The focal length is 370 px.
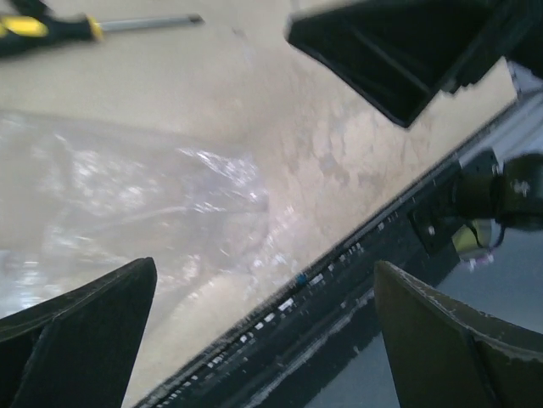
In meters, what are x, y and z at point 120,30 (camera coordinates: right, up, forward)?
(-0.135, 0.156, 0.330)

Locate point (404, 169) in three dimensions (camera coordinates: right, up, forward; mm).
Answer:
(177, 46, 483)

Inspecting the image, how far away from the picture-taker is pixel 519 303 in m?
0.577

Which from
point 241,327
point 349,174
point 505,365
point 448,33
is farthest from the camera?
point 349,174

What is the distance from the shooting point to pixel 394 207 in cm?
47.1

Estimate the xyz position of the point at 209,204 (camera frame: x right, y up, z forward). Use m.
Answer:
(-0.061, 0.000, 0.364)

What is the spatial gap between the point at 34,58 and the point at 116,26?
0.239 feet

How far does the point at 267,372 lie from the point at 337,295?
11.5cm

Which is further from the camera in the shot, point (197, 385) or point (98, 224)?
point (197, 385)

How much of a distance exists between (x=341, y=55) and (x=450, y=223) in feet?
1.313

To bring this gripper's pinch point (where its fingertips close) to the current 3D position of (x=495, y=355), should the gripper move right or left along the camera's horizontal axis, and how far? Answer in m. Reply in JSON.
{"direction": "right", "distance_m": 0.043}

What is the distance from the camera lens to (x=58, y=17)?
30.9 centimetres

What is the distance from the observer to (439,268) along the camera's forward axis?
49.7cm

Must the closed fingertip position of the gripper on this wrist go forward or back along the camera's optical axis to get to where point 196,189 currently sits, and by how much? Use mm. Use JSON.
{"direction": "forward", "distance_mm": 211}

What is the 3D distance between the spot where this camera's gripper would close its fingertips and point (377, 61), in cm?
11.3

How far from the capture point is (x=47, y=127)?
0.305m

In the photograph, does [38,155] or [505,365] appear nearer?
[505,365]

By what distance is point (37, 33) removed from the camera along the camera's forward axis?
0.925 feet

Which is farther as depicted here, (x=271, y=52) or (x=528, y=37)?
(x=271, y=52)

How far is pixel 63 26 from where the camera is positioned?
293 millimetres

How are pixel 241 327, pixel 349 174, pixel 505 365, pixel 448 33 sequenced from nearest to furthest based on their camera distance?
pixel 505 365 < pixel 448 33 < pixel 241 327 < pixel 349 174

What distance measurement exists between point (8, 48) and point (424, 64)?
0.959 ft

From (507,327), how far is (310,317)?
34.1 cm

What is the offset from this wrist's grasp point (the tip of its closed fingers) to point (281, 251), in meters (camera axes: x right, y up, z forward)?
(0.014, -0.026, 0.251)

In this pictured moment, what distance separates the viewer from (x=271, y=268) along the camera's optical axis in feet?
1.293

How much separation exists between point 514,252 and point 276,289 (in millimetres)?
426

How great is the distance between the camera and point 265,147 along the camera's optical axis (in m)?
0.393
